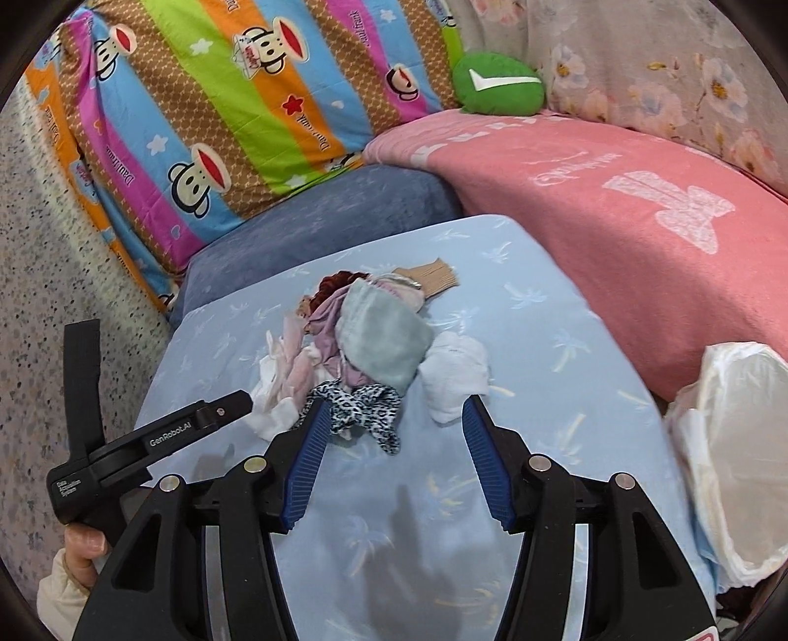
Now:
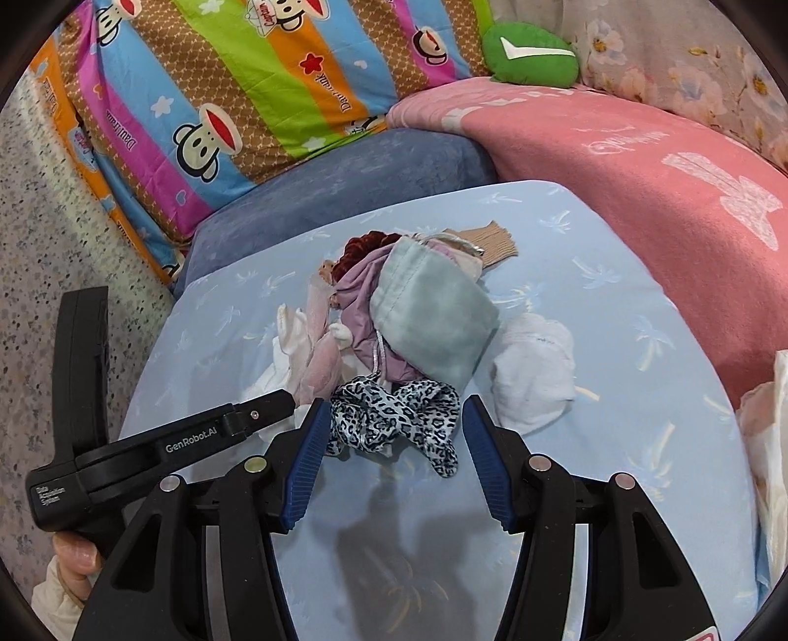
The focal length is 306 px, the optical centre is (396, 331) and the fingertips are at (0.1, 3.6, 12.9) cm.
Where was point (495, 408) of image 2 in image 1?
[424, 402]
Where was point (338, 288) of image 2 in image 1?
[310, 319]
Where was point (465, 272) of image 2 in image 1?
[406, 303]
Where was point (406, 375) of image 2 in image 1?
[361, 382]
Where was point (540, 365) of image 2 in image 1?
[451, 369]
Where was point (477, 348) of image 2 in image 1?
[415, 360]
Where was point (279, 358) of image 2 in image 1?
[265, 374]
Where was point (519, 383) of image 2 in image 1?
[437, 383]
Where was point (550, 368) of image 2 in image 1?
[460, 371]
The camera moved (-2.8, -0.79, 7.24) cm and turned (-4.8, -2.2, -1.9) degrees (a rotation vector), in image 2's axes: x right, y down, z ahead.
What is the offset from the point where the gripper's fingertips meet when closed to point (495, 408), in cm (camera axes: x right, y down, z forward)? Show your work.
Same point in image 1: (424, 402)
Lens distortion: small
Corrected for the turn = (424, 402) rotated by (4.8, 2.2, 1.9) degrees = (433, 377)
Disparity in x = 433 - 495 = -62 px
Pixels from centre = 433 - 396 = 37 px
Depth = (focal length × move right - pixels from centre × move ahead) / disparity = (306 × (-2.8) - 37 × 7.24) / (-62) = (-856.8 - 267.88) / (-62) = -1124.68 / (-62) = 18.1 cm
Right of the camera ≈ 6.3 cm
Down from the camera ≈ 4.8 cm
From the fingertips = (right, down, depth) - fingertips = (6.3, 4.8, 18.1) - (0.1, 3.6, 12.9) = (6.2, 1.2, 5.2) cm
Between the fingers? no
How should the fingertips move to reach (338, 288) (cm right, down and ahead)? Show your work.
Same point in image 1: (310, 319)
Lens distortion: too large to triangulate
Estimated depth ≈ 23.1 cm
Right of the camera = (x - centre x) × depth / focal length = (338 - 396) × 23.1 / 306 = -4.4 cm
Down from the camera = (y - centre y) × depth / focal length = (288 - 331) × 23.1 / 306 = -3.2 cm
From the fingertips = (right, down, depth) - fingertips = (-4.4, -3.2, 23.1) - (0.1, 3.6, 12.9) = (-4.5, -6.8, 10.2) cm
Between the fingers? no
